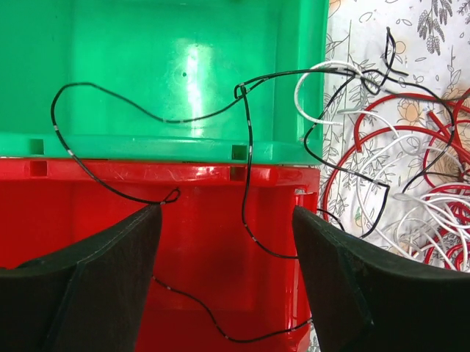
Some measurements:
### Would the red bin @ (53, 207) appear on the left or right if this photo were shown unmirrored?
left

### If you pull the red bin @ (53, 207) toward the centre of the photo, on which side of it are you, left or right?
right

